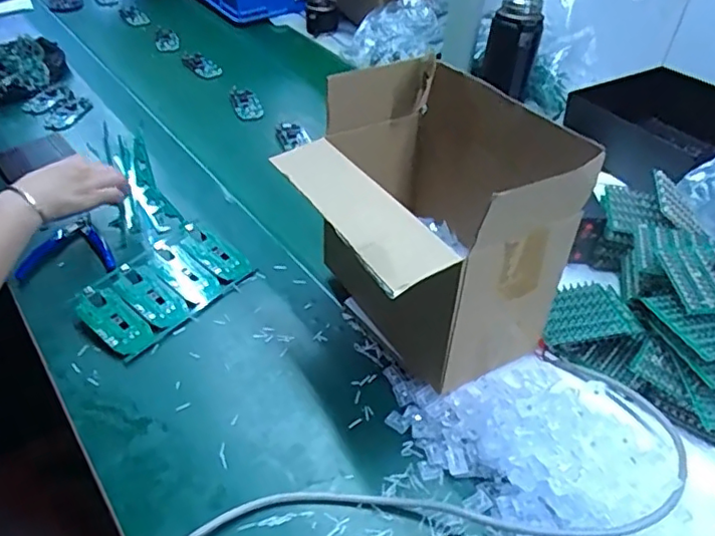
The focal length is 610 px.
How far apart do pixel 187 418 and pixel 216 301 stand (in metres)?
0.147

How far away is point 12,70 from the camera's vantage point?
95.7 centimetres

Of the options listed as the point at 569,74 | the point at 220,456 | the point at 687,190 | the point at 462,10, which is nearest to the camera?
the point at 220,456

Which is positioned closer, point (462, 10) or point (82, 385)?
point (82, 385)

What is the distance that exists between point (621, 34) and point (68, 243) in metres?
0.920

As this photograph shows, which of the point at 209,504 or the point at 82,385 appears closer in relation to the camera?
the point at 209,504

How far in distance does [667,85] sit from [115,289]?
2.893 feet

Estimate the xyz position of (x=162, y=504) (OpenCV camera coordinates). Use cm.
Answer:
(-16.4, 19.9, 50.7)

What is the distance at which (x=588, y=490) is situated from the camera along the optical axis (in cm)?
48.9

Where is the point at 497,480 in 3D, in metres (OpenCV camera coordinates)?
(0.117, 0.179, 0.522)

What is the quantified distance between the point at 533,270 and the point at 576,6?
0.700 metres

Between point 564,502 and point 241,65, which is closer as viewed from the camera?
point 564,502

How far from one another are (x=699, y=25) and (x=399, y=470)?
0.823m

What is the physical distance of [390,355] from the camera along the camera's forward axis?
63.4cm

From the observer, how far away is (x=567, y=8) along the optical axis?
3.388 feet

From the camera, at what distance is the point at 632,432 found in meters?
0.544

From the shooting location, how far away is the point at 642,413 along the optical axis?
581mm

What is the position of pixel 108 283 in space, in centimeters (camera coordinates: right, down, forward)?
(-27.2, 1.7, 65.6)

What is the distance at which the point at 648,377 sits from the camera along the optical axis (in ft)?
1.895

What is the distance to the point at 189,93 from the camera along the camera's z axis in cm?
107.9

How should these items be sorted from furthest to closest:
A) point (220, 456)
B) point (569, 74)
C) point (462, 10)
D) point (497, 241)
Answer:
point (569, 74)
point (462, 10)
point (220, 456)
point (497, 241)

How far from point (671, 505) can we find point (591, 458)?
0.062 meters

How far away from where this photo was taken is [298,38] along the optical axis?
1206mm
